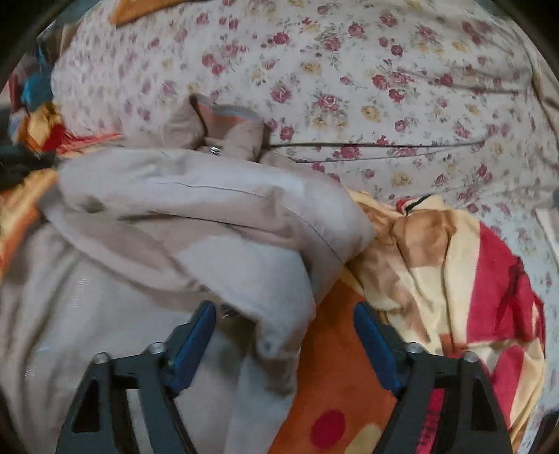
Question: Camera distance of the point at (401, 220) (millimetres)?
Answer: 231 mm

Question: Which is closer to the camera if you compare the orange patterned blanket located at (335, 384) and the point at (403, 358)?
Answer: The point at (403, 358)

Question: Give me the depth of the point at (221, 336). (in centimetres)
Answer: 14.1 cm

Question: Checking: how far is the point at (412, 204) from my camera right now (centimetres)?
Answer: 25.7 cm

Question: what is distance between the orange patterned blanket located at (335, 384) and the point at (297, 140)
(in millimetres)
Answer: 273 mm

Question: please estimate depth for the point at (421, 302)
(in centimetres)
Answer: 19.4 cm

